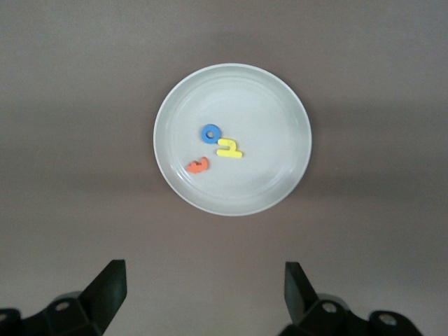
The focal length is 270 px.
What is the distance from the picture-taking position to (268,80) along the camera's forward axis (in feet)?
1.022

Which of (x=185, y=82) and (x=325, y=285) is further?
(x=325, y=285)

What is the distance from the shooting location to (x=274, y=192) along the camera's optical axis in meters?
0.370

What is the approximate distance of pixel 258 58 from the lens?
1.064 ft

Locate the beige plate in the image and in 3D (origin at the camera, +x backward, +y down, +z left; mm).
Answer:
(272, 105), at (-335, -79, -58)

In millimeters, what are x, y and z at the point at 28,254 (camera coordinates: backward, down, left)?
(-463, 149, 341)

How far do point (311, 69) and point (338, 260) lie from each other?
289 mm

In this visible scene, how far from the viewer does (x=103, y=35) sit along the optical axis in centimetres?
32.7

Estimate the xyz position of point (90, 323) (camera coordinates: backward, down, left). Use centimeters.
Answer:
(-8.7, 5.0, 4.4)

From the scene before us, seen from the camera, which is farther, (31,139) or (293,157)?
(31,139)

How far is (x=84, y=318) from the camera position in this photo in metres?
0.093

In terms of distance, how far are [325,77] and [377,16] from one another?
0.081m

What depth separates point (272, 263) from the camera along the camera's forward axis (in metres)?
0.431

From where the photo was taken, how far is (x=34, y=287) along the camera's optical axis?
1.613 feet

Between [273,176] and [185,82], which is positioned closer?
[185,82]

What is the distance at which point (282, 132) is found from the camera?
0.347 metres

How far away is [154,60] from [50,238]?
34.1 centimetres

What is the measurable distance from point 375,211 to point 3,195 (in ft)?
1.853
